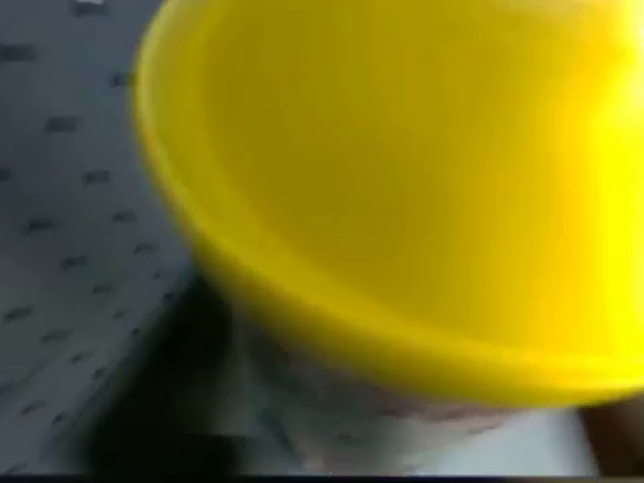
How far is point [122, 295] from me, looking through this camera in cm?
21.7 cm

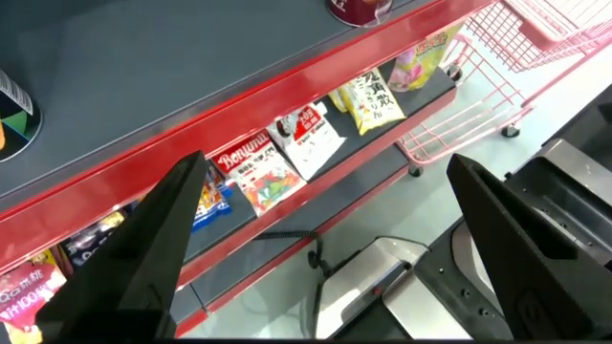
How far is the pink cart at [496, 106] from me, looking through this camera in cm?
134.1 cm

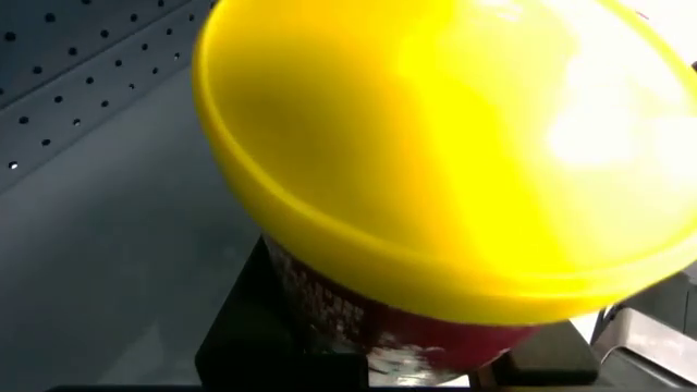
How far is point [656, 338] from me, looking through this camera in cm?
38.3 cm

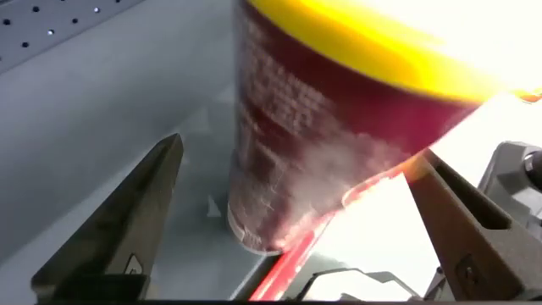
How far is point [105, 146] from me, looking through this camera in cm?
24.0 cm

